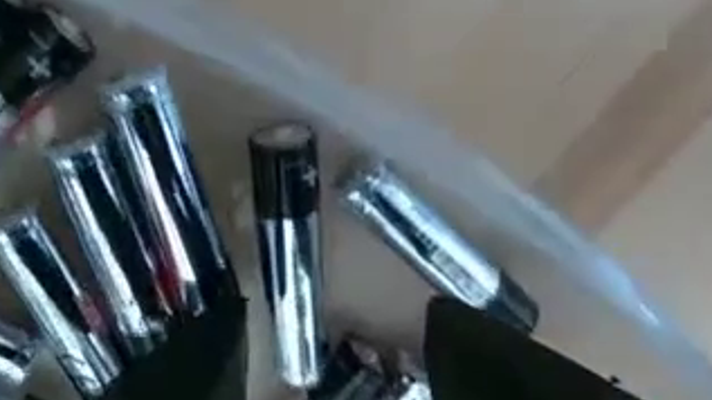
Prompt: depth from camera for the surface at (400,324)
A) 0.271 m
B) 0.129 m
Response: B

Prompt: depth from camera for the surface at (333,358)
A) 0.070 m
B) 0.128 m
Response: B

Prompt: depth from camera for the surface at (510,396)
A) 0.079 m
B) 0.162 m
Response: A

Prompt: depth from camera for the surface at (609,147)
A) 0.072 m
B) 0.040 m
C) 0.128 m
Response: C

Prompt: depth from camera for the surface at (665,115)
A) 0.059 m
B) 0.128 m
Response: B

